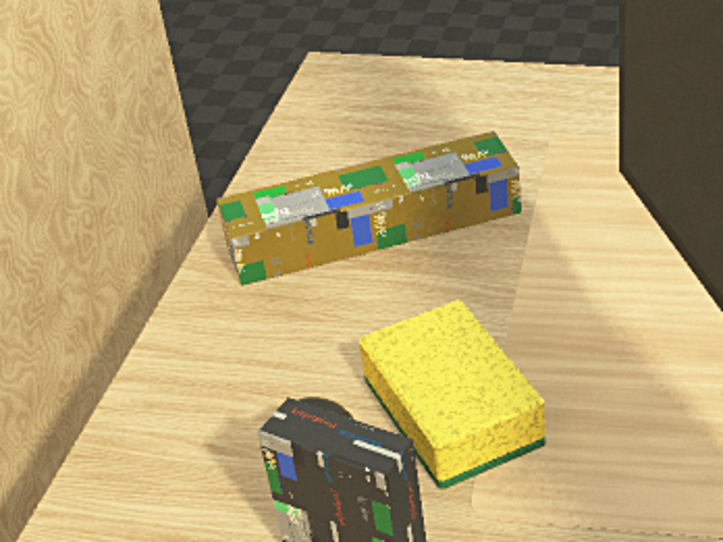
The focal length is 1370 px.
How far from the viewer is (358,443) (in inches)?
26.04

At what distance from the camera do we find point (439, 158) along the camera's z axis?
0.936 metres

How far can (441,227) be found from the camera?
931mm

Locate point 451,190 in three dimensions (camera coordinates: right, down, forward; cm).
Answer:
(6.0, -5.4, 91.5)

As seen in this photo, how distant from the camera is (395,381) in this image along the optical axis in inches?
30.44

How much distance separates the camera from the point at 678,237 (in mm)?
707

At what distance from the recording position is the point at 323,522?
69.5 cm

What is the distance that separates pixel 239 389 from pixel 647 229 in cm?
29.3

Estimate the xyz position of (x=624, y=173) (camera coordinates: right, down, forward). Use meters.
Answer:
(0.149, -0.055, 0.768)

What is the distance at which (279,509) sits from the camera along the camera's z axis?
0.710 m

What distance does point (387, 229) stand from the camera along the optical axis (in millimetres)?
920

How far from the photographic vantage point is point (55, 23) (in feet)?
3.349

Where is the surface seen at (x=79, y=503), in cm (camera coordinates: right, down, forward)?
(-15.5, 12.9, 77.9)
